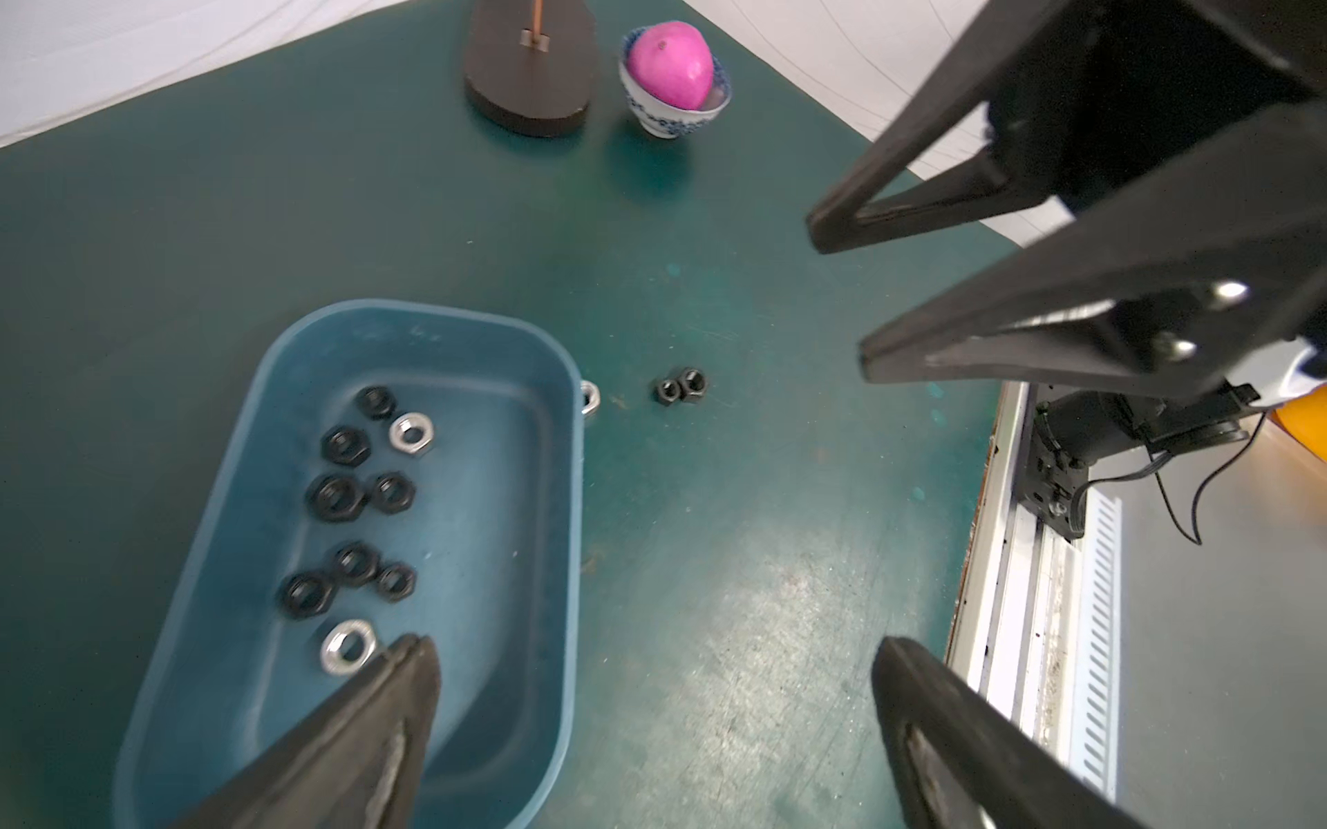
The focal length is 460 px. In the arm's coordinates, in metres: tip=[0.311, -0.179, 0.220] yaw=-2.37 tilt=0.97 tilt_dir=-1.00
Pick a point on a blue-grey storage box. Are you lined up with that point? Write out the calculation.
Blue-grey storage box: pixel (572, 502)
Going straight down, the gripper lands at: (568, 659)
Gap right in the image ≈ -0.005 m
Gap up in the image ≈ 0.070 m
Image right, in the arm's axes = (cos(yaw), sin(yaw)) = (cos(-2.37), sin(-2.37)) = (-0.717, -0.697)
Image up, in the arm's axes = (-sin(yaw), cos(yaw)) = (0.697, -0.717)
Move = gap right × image right + gap up × image up = -0.005 × (-0.717, -0.697) + 0.070 × (0.697, -0.717) = (0.052, -0.047) m
Target = tip + move = (0.311, -0.179) + (0.052, -0.047) = (0.363, -0.226) m
Length of the move = √(0.052² + (-0.047)²) = 0.070 m
Lined up (within 0.02 m)? 0.070 ≥ 0.02, so no
